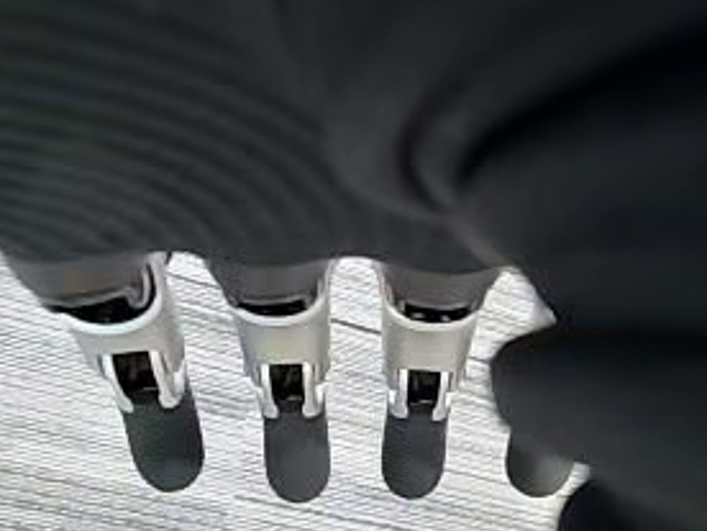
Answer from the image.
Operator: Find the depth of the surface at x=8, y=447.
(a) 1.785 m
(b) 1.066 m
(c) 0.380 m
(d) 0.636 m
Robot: d
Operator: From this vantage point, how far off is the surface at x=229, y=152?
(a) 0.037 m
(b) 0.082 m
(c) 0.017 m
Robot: b
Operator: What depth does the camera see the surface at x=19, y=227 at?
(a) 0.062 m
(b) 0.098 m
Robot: b
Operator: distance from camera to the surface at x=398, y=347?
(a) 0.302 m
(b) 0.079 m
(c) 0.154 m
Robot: c
